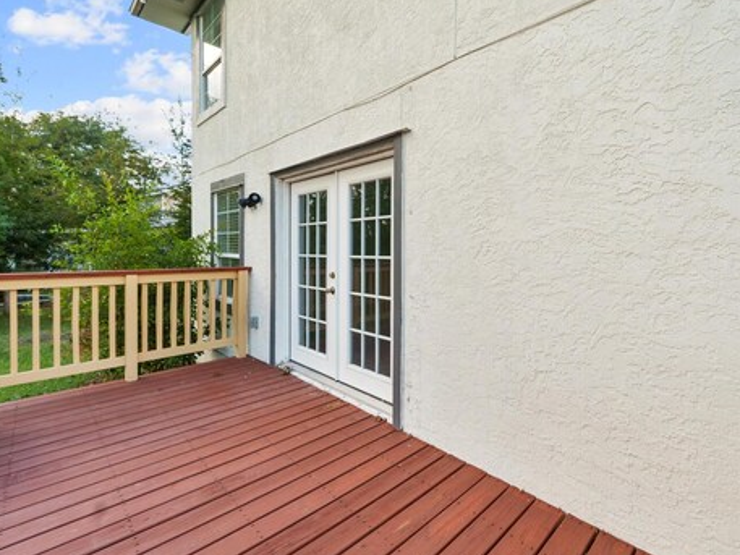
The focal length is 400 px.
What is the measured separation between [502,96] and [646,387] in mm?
1605

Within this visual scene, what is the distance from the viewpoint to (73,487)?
2.36 metres

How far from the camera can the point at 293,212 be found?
4298mm

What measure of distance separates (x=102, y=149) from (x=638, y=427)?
52.1ft

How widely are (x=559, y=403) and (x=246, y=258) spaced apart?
157 inches

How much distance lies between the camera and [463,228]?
2.37 m

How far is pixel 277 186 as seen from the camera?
4.37 meters

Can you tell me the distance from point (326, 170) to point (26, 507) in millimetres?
2890

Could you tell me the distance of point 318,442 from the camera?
2750 mm

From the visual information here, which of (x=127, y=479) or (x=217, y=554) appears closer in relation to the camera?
(x=217, y=554)

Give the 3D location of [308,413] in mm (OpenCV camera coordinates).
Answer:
(-456, 1056, 3237)

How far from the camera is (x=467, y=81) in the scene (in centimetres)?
229

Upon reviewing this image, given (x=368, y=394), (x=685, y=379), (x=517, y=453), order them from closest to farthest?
(x=685, y=379)
(x=517, y=453)
(x=368, y=394)

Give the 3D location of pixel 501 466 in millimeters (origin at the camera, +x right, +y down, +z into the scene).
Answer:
(751, 1062, 2234)

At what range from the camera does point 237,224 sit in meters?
5.47

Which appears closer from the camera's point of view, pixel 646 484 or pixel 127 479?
pixel 646 484

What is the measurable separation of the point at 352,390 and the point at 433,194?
183 cm

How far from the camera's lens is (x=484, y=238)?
2245 millimetres

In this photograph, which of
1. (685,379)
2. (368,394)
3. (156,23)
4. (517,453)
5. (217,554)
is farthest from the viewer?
(156,23)

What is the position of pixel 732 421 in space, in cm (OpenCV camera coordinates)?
(136, 54, 139)

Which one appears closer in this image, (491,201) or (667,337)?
(667,337)

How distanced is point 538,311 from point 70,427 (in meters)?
3.31

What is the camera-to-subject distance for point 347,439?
2776mm
